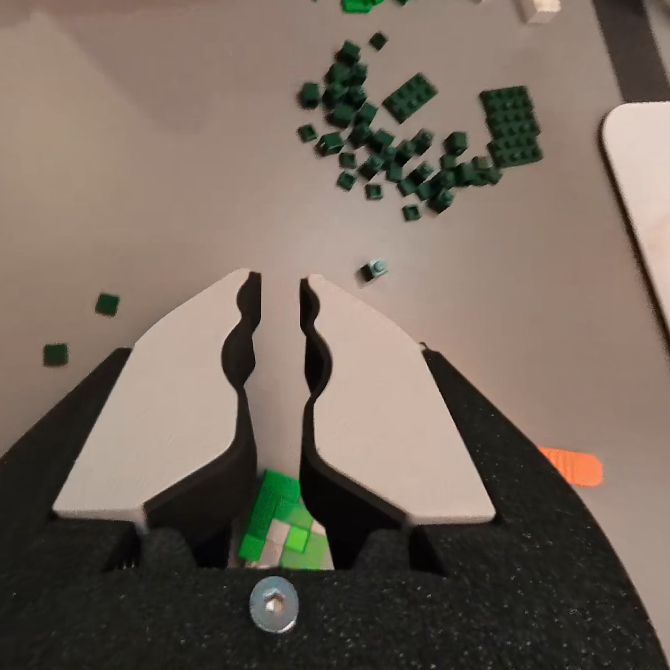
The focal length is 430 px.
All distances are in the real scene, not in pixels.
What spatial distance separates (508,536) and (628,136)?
31.1 cm

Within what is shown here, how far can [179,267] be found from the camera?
0.600ft

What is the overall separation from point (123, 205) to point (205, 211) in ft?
0.121

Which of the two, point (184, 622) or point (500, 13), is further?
point (500, 13)

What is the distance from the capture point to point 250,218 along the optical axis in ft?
0.650

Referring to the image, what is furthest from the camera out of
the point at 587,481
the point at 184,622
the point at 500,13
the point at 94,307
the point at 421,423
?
the point at 500,13

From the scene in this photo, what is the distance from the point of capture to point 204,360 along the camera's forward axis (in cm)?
8.8

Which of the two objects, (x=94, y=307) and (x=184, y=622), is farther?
(x=94, y=307)

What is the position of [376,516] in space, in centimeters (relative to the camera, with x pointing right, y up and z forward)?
(0.5, -2.7, 6.8)

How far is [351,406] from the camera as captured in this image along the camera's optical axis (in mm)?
83

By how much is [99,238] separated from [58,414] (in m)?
0.127

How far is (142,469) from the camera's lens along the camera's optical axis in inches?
2.62

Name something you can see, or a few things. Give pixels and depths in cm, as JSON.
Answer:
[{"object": "single dark brick", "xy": [374, 270], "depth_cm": 20.5}, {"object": "studded plate", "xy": [510, 126], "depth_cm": 25.8}]

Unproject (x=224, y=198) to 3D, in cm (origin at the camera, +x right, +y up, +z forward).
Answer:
(-5.5, 6.6, 19.5)

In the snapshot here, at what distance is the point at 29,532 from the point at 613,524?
0.265 meters

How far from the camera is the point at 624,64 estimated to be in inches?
11.98

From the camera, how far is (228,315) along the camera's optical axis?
4.00 inches

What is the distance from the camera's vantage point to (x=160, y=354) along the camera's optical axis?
8.9 cm
